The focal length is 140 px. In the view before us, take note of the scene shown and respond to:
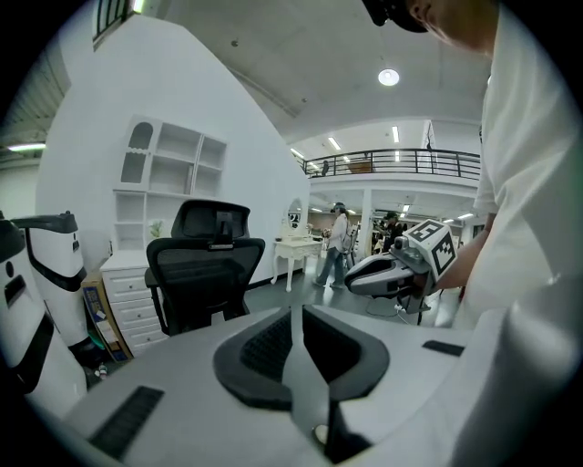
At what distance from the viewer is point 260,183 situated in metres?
1.790

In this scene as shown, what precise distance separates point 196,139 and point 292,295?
2.286m

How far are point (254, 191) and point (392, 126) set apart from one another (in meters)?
6.162

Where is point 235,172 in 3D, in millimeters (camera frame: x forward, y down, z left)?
(1460, -702, 677)

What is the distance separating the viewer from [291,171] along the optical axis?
2358 millimetres

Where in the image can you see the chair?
(206,265)

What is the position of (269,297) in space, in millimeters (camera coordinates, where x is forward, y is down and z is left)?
(1825, 920, 345)

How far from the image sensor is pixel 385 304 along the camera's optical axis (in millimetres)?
1731

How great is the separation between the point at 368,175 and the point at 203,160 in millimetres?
3865

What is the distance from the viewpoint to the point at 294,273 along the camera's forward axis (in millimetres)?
2782

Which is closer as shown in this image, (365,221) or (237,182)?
(237,182)

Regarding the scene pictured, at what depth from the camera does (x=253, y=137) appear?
1.585 meters

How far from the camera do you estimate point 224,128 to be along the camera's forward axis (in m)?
1.228

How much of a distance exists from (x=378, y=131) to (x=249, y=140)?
234.48 inches

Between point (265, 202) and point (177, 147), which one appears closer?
point (177, 147)

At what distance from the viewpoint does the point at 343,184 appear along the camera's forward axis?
3.954 metres

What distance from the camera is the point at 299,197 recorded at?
263.8 cm

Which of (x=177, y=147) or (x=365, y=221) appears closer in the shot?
(x=177, y=147)
